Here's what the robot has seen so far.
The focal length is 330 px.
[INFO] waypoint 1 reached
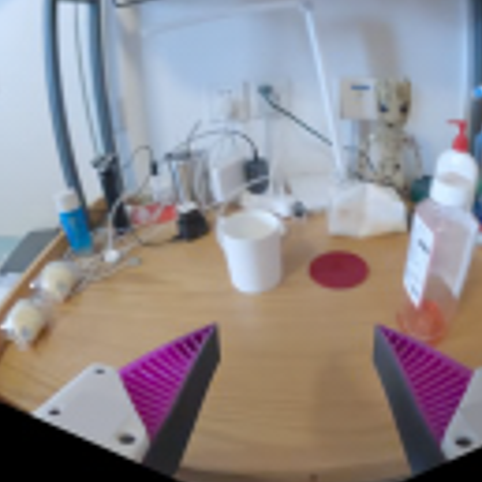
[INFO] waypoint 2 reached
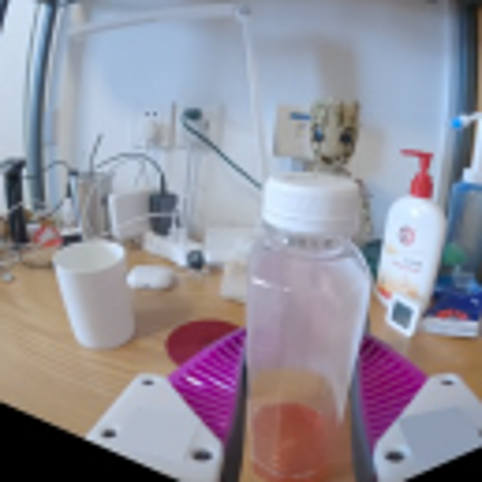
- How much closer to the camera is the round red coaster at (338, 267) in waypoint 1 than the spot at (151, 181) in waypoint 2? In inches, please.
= 5.0
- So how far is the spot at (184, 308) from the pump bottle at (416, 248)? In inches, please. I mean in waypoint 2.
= 10.6
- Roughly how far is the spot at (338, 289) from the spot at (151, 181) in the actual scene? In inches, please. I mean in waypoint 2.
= 21.4
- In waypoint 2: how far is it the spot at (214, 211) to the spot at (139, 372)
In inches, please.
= 14.6
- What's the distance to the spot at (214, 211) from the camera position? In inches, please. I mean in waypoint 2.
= 23.4
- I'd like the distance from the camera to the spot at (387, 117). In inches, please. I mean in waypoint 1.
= 18.8
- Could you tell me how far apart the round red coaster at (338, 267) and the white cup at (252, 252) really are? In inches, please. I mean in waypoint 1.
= 5.6
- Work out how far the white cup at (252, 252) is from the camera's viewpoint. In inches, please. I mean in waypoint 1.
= 15.7
